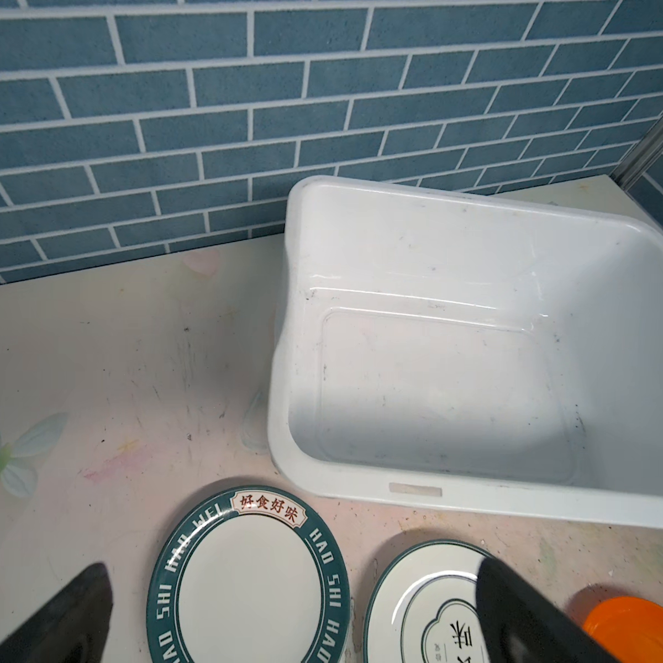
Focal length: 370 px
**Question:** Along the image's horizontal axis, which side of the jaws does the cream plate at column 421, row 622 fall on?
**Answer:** Right.

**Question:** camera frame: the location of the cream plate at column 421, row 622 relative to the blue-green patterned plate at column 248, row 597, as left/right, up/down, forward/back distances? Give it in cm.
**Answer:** Right by 16.3cm, down by 2.6cm, forward by 0.5cm.

